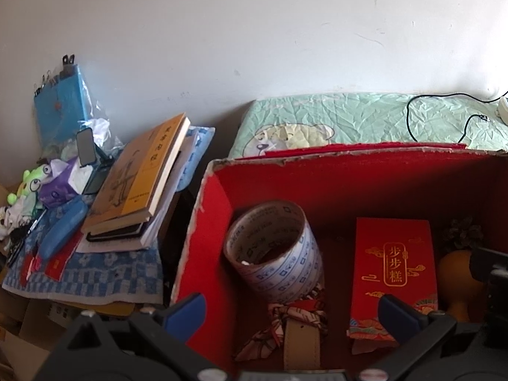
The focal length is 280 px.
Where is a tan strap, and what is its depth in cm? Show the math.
Location: (300, 332)
Edges: (283, 345), (320, 345)
Size in the image = 320 - 283 = 37 px
Physical size ~ 3.2 cm
Depth = focal length * physical size / size in the image = 280 * 3.2 / 37 = 24.2 cm
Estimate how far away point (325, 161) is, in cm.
23.4
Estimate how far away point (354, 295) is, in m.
0.23
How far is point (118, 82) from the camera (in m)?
0.51
